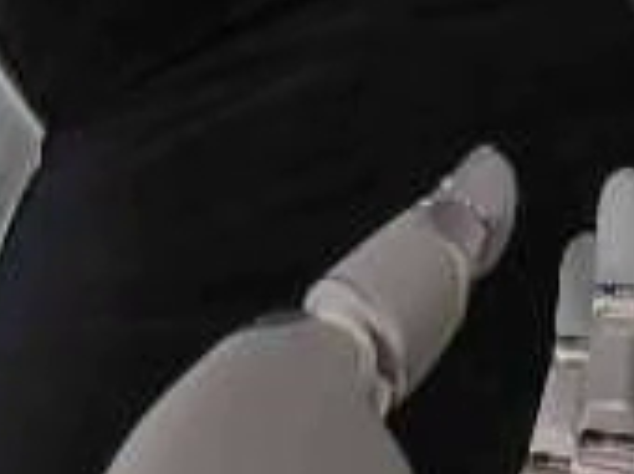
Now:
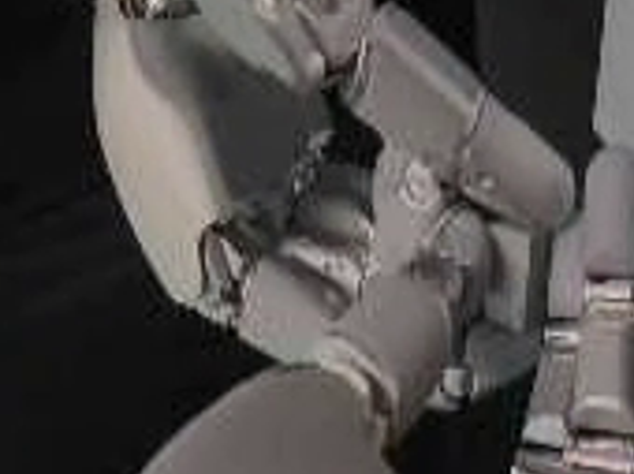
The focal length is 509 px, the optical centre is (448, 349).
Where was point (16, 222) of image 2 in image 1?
[121, 75]
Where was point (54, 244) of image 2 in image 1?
[158, 91]
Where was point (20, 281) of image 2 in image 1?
[126, 126]
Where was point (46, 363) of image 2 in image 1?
[152, 190]
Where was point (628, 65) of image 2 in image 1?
out of view
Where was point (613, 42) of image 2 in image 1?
out of view
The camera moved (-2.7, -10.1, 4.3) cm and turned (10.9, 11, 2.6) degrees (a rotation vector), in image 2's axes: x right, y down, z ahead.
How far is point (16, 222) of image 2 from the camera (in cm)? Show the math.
In image 1: (121, 75)
Lens distortion: too large to triangulate
Estimated depth: about 122.1 cm
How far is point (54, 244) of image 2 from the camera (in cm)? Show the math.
In image 1: (158, 91)
Lens distortion: too large to triangulate
Estimated depth: about 119.2 cm
